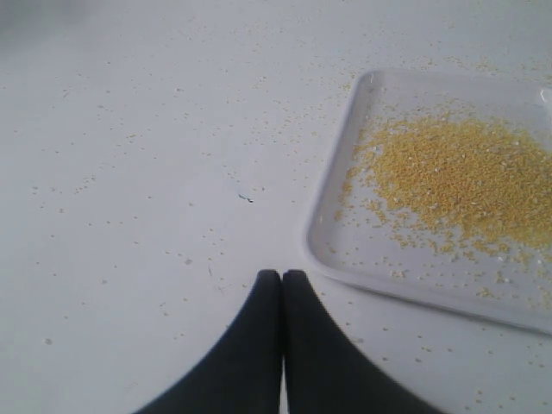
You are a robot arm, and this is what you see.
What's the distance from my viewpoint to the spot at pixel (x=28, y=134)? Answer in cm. 39.9 cm.
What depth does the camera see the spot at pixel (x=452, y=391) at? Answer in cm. 22.1 cm.
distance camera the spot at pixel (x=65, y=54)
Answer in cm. 51.6 cm.
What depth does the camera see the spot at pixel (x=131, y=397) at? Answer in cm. 22.6 cm.
